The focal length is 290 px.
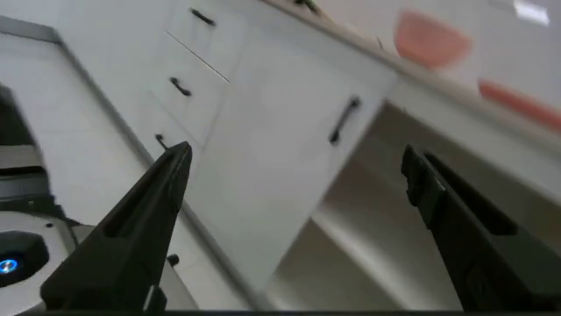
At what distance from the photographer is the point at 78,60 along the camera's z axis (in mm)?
1664

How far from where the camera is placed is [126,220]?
3.32 inches

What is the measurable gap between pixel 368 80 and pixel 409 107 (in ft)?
0.311

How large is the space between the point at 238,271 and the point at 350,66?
0.665 m

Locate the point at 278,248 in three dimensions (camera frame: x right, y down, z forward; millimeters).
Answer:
(0, 231, 745)

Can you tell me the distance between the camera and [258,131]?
754 millimetres

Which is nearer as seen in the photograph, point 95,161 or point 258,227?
point 258,227

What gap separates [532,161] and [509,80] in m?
0.644

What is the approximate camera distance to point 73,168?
1046 millimetres

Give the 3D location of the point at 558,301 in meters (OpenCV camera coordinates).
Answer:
(0.060, 0.030, 0.061)

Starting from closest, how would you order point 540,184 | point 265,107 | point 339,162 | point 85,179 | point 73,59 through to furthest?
point 540,184
point 339,162
point 265,107
point 85,179
point 73,59

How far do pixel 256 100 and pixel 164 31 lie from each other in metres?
0.554

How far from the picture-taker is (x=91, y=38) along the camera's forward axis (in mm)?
1493

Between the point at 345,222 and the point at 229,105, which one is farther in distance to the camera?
the point at 229,105

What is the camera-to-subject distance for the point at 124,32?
1233 mm

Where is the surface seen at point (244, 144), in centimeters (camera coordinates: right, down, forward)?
(-9.2, -4.3, 79.3)

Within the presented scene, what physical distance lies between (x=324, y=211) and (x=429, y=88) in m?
0.335

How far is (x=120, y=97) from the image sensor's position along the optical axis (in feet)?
4.390

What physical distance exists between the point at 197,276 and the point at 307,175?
1.624ft

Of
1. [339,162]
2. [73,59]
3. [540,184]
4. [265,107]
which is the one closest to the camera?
[540,184]

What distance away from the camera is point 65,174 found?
1015 mm

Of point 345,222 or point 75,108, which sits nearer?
point 345,222

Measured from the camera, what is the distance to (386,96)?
52.4 centimetres
